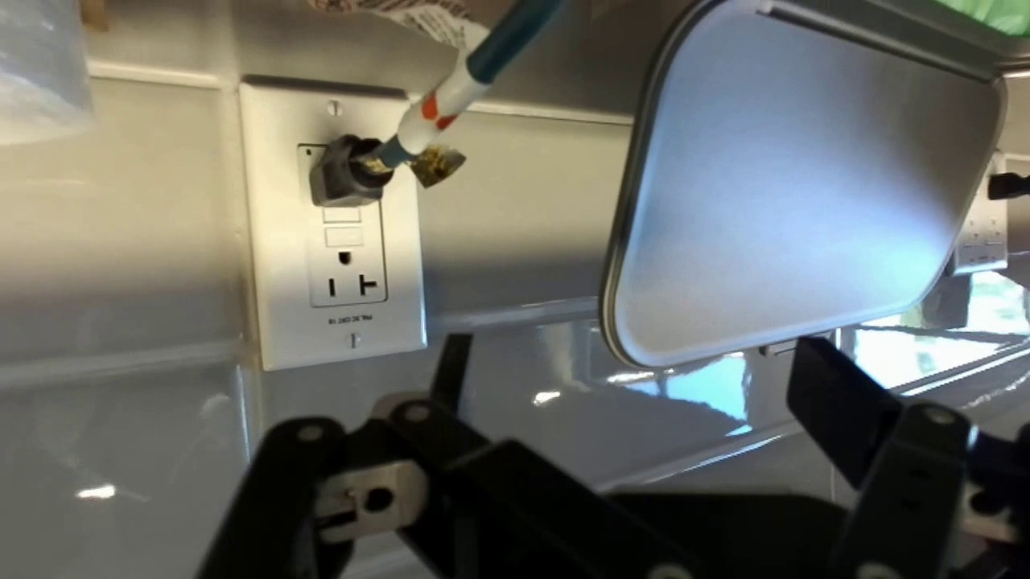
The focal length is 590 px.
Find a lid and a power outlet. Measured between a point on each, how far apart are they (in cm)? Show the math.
Lid: pixel (817, 129), depth ≈ 19.7 cm
Power outlet: pixel (338, 254), depth ≈ 24.5 cm
Gap in the image plane ≈ 17.9 cm
Depth gap = 24.5 - 19.7 = 4.8 cm
Straight-line distance = √(gap in the image plane² + depth gap²) = √(17.9² + 4.8²) = 18.5 cm
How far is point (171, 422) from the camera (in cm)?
22.2
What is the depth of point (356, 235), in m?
0.249
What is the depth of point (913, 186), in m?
0.251
